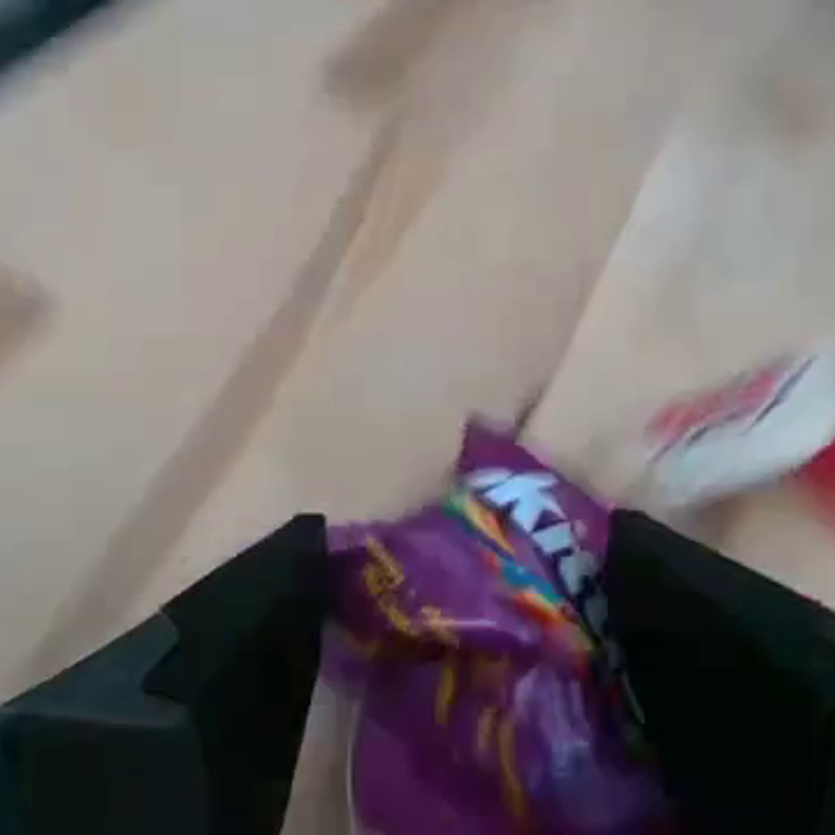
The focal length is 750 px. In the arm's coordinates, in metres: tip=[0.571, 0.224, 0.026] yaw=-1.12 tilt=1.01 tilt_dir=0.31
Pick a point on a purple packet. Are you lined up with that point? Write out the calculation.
Purple packet: at (502, 608)
Going straight down, the gripper lands at: (472, 546)
Offset right in the picture ~ -0.001 m
Offset up in the picture ~ -0.015 m
Picture right, in the arm's axes = (cos(yaw), sin(yaw)) = (cos(-1.12), sin(-1.12)) = (0.436, -0.900)
Picture up, in the arm's axes = (-sin(yaw), cos(yaw)) = (0.900, 0.436)
Move = offset right * picture right + offset up * picture up = -0.001 * (0.436, -0.900) + (-0.015) * (0.900, 0.436) = (-0.014, -0.006) m
Goal = tip + move = (0.571, 0.224) + (-0.014, -0.006) = (0.557, 0.218) m
Distance to move = sqrt((-0.014)**2 + (-0.006)**2) = 0.015 m
Lined up (within 0.02 m)? 0.015 < 0.02, so yes
